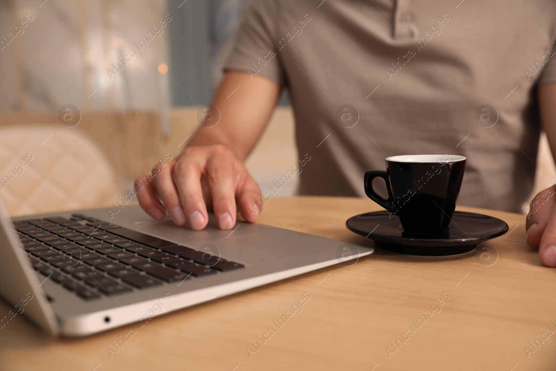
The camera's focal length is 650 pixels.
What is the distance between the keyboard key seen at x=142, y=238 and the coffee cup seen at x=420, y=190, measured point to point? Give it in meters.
0.251
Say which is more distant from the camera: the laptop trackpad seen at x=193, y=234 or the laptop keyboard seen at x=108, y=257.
laptop trackpad
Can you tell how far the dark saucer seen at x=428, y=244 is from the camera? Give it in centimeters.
53.9
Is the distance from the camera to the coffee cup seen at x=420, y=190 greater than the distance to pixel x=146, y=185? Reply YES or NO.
NO
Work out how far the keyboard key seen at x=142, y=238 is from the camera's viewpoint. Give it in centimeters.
58.1
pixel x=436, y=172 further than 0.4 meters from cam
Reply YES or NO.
YES
